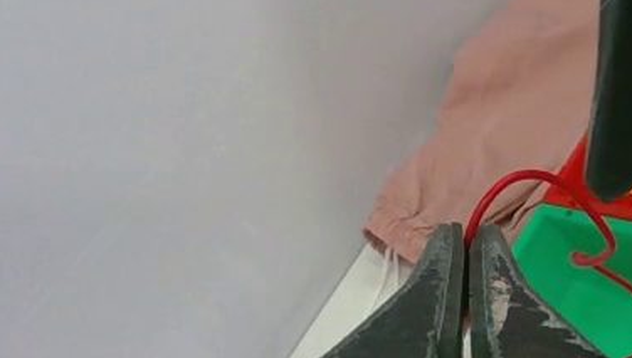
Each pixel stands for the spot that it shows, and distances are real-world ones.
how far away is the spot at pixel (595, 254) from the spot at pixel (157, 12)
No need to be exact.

Roughly 48 cm

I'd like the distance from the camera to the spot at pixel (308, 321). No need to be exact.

Roughly 86 cm

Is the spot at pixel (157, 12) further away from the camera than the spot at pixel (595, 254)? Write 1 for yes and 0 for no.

1

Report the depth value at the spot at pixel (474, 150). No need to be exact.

Roughly 77 cm

